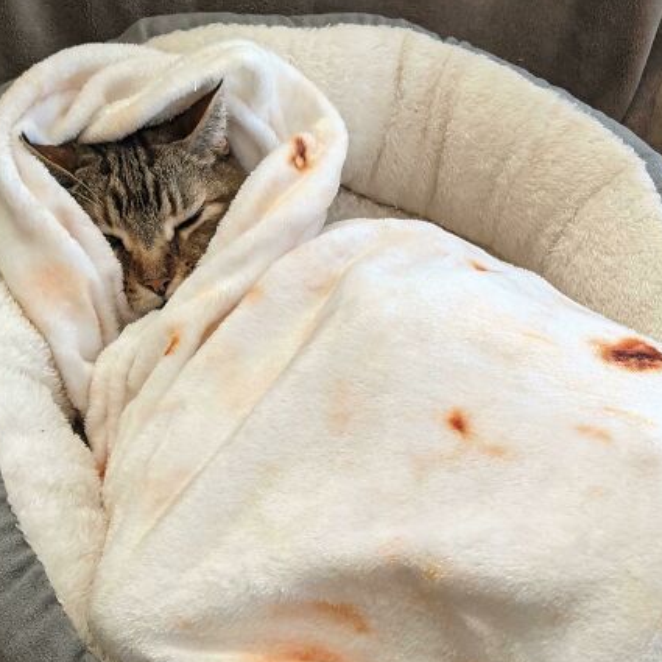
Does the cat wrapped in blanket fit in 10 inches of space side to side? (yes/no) Yes.
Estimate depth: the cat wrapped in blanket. 30 inches.
